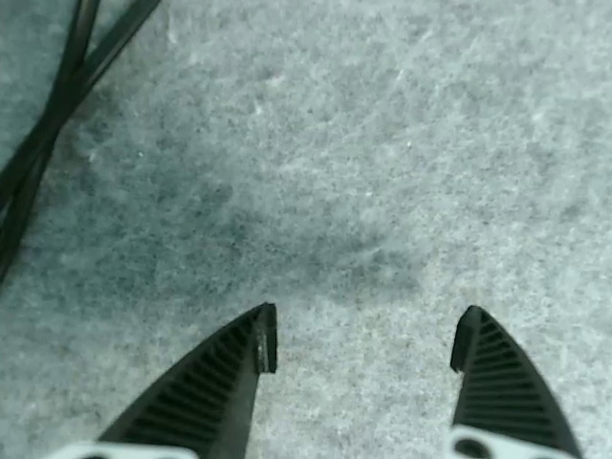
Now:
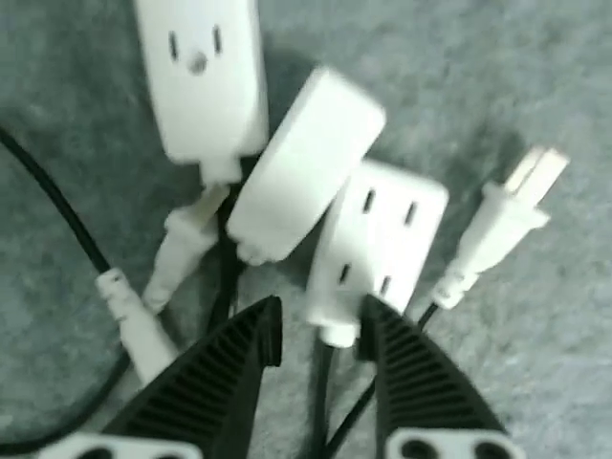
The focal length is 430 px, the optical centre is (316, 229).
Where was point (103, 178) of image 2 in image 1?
out of view
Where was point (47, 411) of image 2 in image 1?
out of view
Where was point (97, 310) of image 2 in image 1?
out of view
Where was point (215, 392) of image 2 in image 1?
on the gripper
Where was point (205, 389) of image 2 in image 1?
on the gripper
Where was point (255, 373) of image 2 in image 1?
on the gripper
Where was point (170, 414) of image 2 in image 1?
on the gripper
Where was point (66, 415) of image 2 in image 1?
out of view
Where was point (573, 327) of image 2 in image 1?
out of view
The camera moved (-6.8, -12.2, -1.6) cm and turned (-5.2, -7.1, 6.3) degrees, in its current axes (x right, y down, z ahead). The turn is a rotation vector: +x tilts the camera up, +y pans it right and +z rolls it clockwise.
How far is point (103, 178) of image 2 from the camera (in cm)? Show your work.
Same point in image 1: out of view, so can't triangulate
Depth by eye ≈ 14.3 cm
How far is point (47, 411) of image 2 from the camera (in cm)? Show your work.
Same point in image 1: out of view, so can't triangulate
Depth by eye ≈ 16.1 cm
